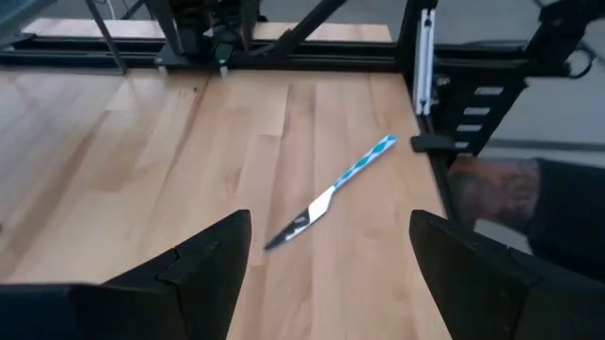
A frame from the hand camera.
What forward distance along the gripper's pointing direction separates the fingertips from the light-blue handle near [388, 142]?
=> I'd say 30.1 cm.
Is the target, the light-blue handle, left or right of where the fingers are?
=> Should be right.
how far do the fingers have to go forward to get to the light-blue-handled knife
=> I'd say 21.9 cm.
